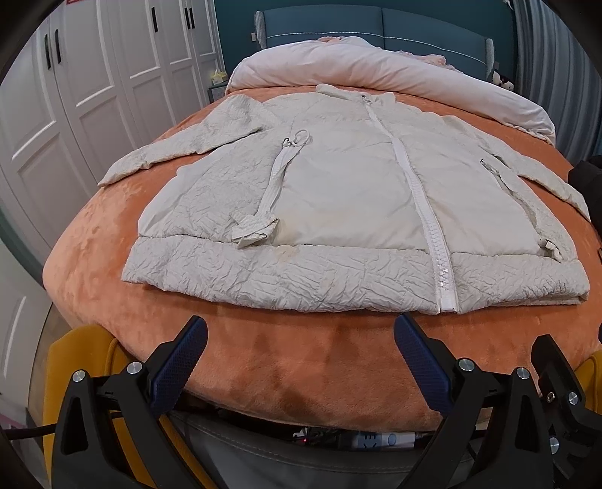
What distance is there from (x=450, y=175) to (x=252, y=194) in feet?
0.680

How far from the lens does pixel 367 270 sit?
151 millimetres

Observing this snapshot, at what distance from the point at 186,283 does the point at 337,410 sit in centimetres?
13.6

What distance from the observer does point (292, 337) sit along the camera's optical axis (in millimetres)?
145

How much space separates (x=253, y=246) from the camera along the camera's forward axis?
17.7cm

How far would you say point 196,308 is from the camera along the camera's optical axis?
0.554ft

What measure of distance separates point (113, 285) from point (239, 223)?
6.51 inches

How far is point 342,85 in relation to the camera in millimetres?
820

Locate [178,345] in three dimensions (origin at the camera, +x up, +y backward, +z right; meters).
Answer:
(-0.037, -0.080, -0.049)

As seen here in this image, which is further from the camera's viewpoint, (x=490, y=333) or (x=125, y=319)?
(x=125, y=319)

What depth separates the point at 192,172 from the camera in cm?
26.9

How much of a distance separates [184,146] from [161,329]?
1.251ft

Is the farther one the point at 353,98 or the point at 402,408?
the point at 353,98

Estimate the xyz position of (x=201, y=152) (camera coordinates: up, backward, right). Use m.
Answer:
(0.189, -0.382, -0.186)

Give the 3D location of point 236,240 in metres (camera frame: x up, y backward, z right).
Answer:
(0.010, -0.180, -0.051)

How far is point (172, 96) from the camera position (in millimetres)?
1157

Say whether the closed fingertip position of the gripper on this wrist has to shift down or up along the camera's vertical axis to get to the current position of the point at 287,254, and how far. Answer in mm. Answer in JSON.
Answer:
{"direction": "up", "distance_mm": 35}

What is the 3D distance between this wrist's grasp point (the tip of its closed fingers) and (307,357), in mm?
28

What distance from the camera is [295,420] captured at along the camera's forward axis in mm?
114

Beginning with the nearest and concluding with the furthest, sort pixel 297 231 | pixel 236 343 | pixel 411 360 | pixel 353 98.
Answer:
1. pixel 411 360
2. pixel 236 343
3. pixel 297 231
4. pixel 353 98

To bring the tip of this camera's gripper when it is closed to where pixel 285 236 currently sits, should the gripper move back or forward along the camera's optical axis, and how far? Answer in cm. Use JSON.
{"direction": "forward", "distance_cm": 4.9}

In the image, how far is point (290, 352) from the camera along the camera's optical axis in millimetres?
137

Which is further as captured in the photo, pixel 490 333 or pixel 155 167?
pixel 155 167

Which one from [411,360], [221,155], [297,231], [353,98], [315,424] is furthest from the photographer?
[353,98]

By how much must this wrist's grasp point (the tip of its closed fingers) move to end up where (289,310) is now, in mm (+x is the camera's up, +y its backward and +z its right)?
(-5, -31, -8)

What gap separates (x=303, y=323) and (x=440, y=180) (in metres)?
0.189

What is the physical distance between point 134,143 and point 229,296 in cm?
138.0
